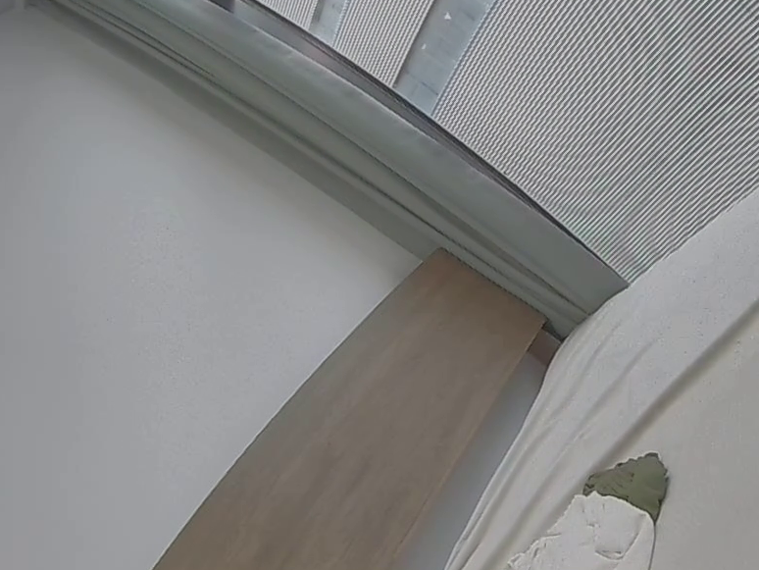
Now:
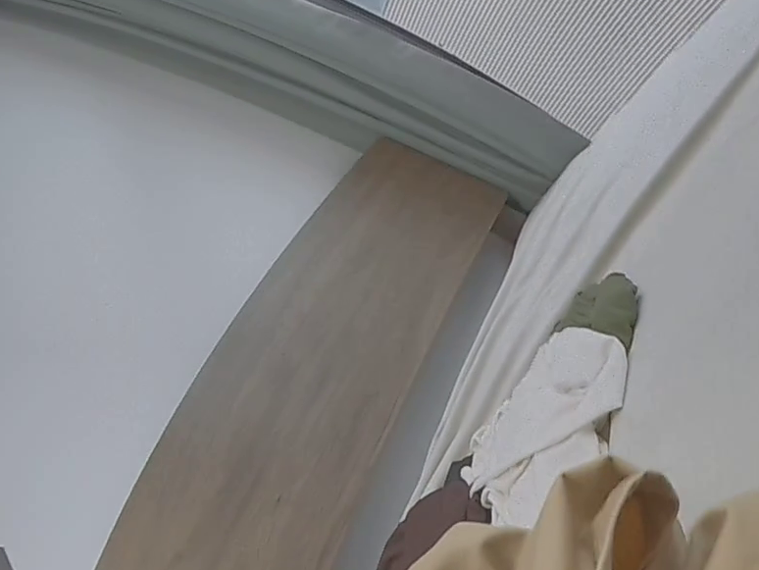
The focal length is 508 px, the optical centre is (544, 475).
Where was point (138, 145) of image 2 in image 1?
[216, 213]
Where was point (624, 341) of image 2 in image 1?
[653, 517]
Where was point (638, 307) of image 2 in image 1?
[666, 487]
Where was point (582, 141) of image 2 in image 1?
[620, 283]
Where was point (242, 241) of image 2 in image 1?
[301, 326]
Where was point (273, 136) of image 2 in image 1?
[340, 229]
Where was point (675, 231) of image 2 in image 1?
[702, 426]
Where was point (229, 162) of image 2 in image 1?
[298, 247]
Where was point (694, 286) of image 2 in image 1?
[714, 487]
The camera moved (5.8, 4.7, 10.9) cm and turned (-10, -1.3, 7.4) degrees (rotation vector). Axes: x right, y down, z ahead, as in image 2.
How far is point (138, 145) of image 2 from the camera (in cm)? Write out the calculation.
Match in image 1: (216, 213)
Lens distortion: too large to triangulate
Depth ~ 92.2 cm
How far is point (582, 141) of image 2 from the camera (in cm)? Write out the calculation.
Match in image 1: (620, 283)
Lens distortion: too large to triangulate
Depth ~ 110.8 cm
